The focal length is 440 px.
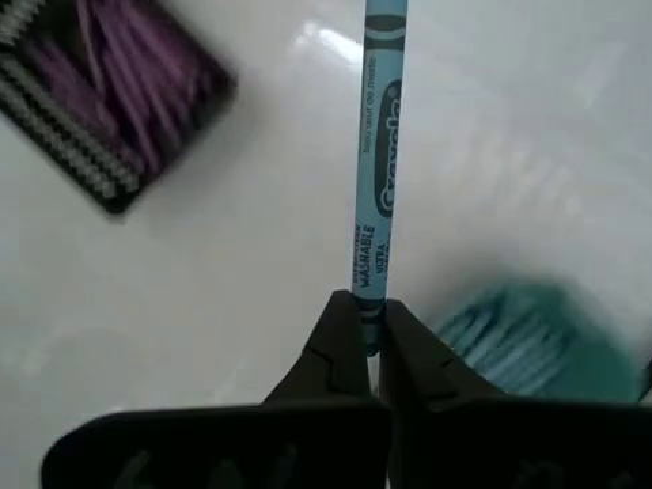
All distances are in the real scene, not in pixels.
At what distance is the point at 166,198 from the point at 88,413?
0.184 m

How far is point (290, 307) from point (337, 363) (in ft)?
0.816

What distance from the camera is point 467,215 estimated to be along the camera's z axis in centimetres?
29.6

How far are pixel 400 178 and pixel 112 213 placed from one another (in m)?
0.181

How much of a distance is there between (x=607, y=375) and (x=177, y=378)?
0.296m

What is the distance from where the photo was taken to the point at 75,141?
0.910ft

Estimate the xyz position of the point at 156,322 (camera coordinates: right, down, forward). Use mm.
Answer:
(-126, 58, 327)

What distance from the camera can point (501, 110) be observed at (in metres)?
0.283

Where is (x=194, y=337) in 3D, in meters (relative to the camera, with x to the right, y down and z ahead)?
(-0.097, 0.069, 0.326)

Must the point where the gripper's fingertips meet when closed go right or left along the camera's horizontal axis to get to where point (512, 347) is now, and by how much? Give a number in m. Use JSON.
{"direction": "right", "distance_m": 0.114}

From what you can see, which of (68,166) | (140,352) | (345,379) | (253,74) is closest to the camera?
(345,379)

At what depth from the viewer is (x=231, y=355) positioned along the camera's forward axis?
32.7 cm

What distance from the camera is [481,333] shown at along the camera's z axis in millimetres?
290

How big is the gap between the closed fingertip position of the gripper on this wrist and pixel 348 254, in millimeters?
198

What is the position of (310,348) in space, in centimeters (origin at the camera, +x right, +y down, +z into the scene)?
(-0.3, 1.8, 7.8)

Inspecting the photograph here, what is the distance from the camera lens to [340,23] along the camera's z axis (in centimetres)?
28.1

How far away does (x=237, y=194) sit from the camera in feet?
1.003

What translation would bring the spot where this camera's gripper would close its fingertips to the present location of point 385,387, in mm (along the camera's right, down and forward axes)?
(0, 9, -25)

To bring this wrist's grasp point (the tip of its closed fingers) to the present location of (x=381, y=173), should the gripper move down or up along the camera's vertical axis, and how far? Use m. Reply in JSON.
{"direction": "up", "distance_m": 0.034}

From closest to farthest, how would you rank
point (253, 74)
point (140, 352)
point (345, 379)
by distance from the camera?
point (345, 379) < point (253, 74) < point (140, 352)

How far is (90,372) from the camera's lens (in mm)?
337

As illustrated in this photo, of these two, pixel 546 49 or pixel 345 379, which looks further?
pixel 546 49

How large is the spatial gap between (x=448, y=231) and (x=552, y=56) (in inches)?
5.01

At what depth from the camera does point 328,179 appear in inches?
11.77

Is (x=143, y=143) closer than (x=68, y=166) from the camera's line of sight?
No

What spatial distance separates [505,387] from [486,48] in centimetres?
22.5

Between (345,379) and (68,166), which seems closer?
(345,379)
